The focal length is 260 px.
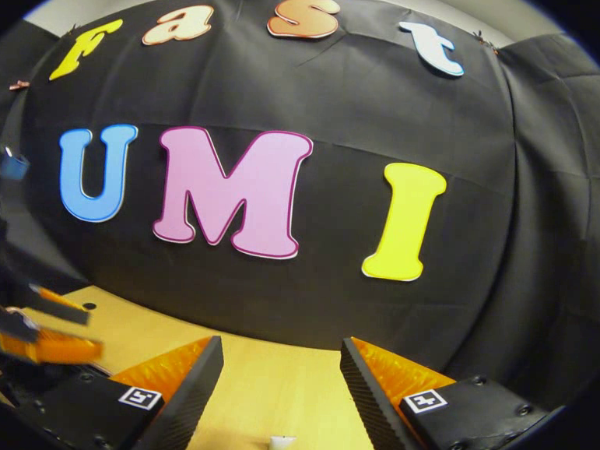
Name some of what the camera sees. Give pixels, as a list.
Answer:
- small pale tube [279,445]

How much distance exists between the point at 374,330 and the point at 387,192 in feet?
1.341

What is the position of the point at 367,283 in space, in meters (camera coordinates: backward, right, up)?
(-0.568, 0.164, -0.159)

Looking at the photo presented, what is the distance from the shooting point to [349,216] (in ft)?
1.758

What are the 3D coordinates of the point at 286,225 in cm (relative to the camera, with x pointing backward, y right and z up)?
(-53.8, -2.8, -0.1)

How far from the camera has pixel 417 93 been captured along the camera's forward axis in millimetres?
483

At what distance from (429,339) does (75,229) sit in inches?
46.15

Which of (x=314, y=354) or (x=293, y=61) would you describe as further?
(x=314, y=354)

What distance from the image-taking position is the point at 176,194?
52.7 centimetres

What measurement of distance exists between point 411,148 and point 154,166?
24.03 inches

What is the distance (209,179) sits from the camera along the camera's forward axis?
20.41 inches

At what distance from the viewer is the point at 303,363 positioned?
0.564 m

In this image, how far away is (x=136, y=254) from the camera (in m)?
0.568

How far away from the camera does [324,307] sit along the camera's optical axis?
1.920ft

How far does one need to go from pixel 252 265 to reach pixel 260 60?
0.565 metres

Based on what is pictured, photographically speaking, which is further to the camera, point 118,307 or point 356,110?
point 118,307

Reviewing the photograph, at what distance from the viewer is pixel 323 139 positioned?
1.656ft
